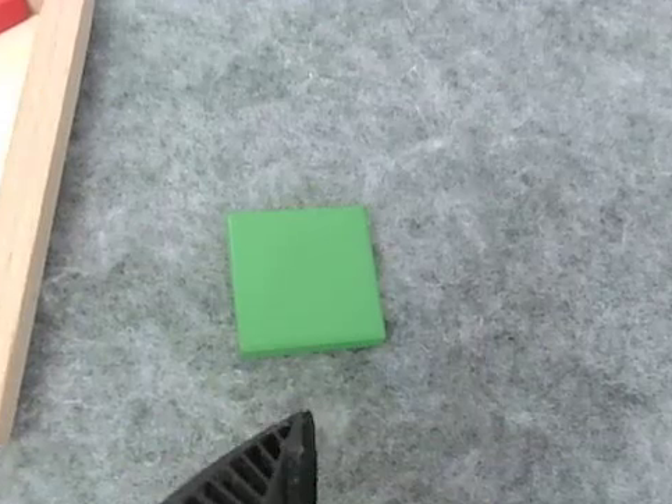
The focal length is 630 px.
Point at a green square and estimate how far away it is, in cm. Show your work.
Location: (305, 279)
Opposite edges: (232, 286), (375, 274)
Size in pixels = √((375 - 232)² + (286 - 274)²) = 144 px
Real size ≈ 3.6 cm
Depth = focal length × real size / size in pixels = 630 × 3.6 / 144 = 15.8 cm
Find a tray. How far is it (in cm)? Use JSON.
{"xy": [24, 237], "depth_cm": 14.6}
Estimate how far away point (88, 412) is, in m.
0.148
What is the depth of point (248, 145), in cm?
17.3
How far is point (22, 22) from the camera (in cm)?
16.9
